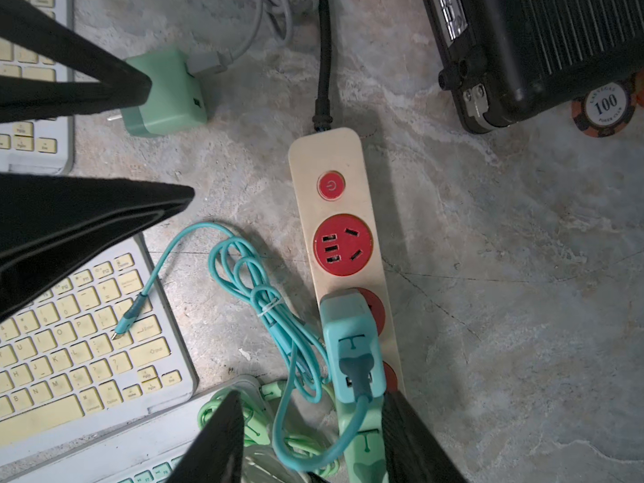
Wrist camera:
Taking the power strip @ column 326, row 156 as reference, does the green charger lie to the right or left of it in the picture?
Answer: left
Would advancing the gripper 60 millimetres along its pointing direction carry the fingertips beyond the point level with the green charger?
Answer: nope
